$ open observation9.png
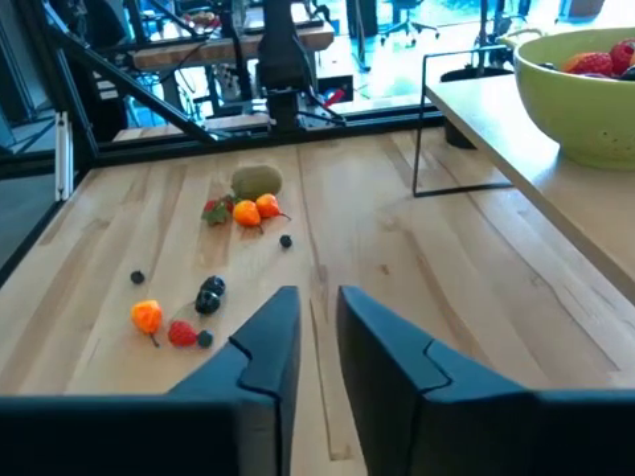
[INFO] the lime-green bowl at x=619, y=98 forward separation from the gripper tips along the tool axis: 155 mm
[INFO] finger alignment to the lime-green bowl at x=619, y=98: Right: 175 mm and up: 46 mm
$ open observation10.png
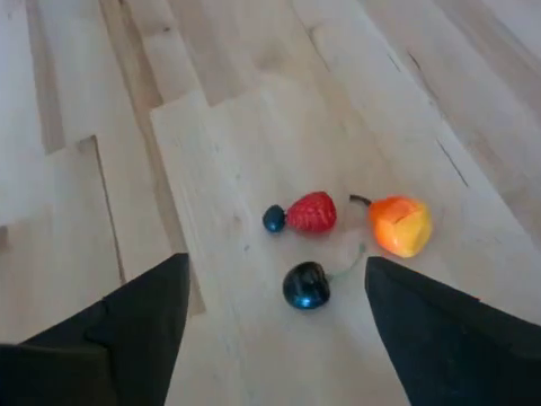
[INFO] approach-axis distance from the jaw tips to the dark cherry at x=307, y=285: 65 mm
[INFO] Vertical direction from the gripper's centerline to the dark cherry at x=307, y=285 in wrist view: Down
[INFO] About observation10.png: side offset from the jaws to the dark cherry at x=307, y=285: Right: 21 mm
